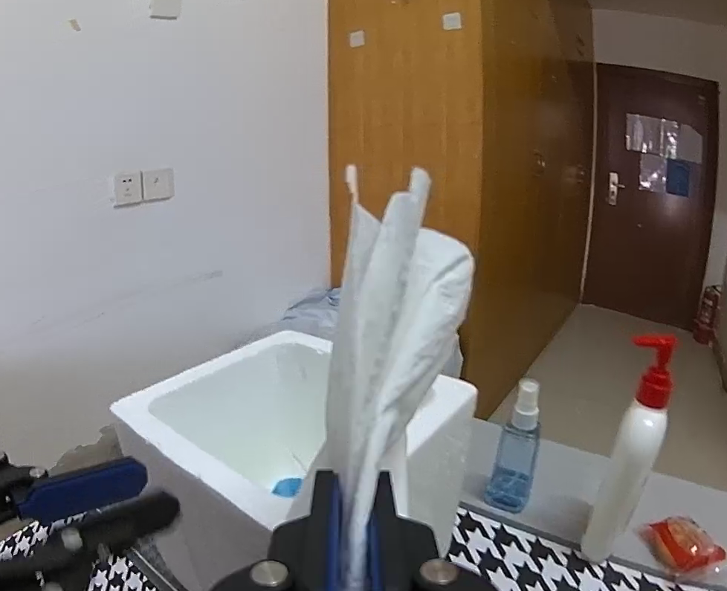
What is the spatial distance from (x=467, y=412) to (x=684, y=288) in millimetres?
3681

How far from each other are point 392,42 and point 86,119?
98.4cm

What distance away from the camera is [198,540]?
0.724 ft

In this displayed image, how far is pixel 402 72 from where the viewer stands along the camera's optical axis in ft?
4.564

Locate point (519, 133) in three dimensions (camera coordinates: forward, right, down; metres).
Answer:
(1.598, 0.591, -0.634)

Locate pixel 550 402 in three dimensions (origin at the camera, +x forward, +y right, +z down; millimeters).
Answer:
(2032, 910, 493)

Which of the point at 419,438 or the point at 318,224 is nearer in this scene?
the point at 419,438

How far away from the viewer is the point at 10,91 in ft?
2.354

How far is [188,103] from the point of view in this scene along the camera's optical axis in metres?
1.128

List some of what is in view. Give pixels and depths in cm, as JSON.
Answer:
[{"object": "white foam sheet", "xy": [388, 366], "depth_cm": 10.7}, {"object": "white pump bottle", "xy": [633, 456], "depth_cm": 28.0}, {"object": "red packet", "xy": [683, 546], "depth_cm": 28.1}, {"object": "blue spray bottle", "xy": [518, 456], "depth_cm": 37.3}]

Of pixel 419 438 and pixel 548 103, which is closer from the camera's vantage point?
pixel 419 438

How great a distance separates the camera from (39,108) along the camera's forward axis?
2.590 feet

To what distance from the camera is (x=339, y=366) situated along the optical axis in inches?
4.49

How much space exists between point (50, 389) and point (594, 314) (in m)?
3.546

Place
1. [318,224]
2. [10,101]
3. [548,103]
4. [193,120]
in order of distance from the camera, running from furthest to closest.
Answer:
1. [548,103]
2. [318,224]
3. [193,120]
4. [10,101]

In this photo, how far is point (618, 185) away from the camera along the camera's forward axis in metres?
3.169

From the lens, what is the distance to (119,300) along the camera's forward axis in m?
1.067

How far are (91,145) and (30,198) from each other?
0.648 ft
